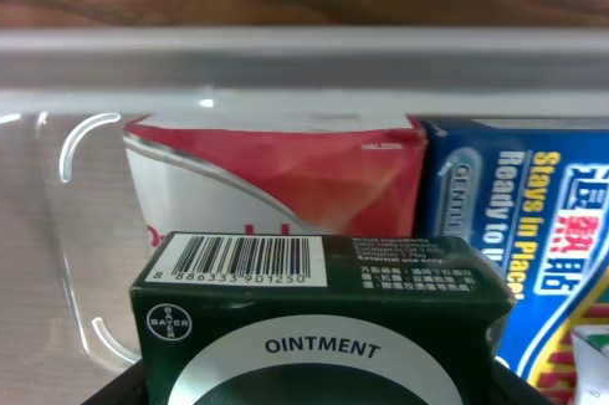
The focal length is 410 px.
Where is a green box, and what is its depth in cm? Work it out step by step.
Location: (317, 336)
Edges: (139, 339), (494, 339)
Apparent size = 494 - 139 = 355 px
Actual size ≈ 5.9 cm
Distance = focal length × actual size / apparent size = 410 × 5.9 / 355 = 6.8 cm
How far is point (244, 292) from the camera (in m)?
0.064
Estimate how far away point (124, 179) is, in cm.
13.5
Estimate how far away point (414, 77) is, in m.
0.122
